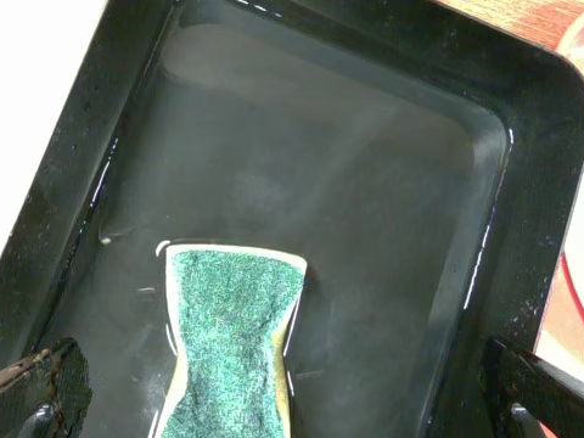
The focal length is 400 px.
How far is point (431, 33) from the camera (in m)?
0.162
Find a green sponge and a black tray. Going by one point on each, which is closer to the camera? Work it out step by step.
Green sponge: at (232, 284), depth ≈ 14.6 cm
Black tray: at (352, 134), depth ≈ 18.2 cm
Depths: 14.6 < 18.2
Answer: green sponge
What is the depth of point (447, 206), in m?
0.186
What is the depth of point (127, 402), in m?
0.162
